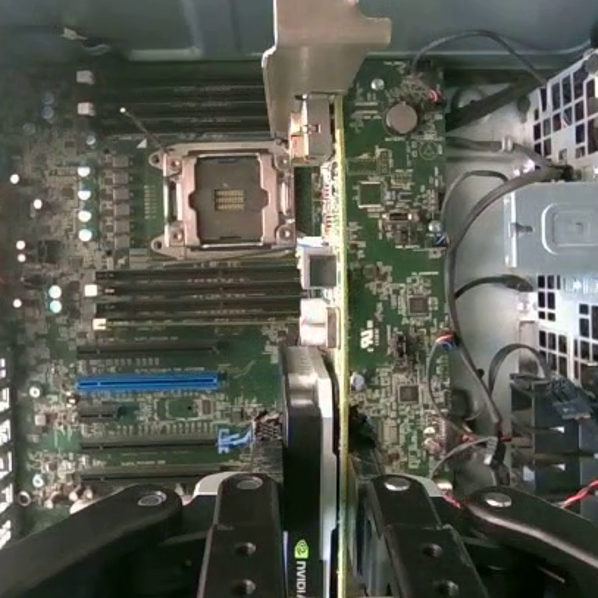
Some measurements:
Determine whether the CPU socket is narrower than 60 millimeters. No.
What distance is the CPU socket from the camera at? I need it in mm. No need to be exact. 375
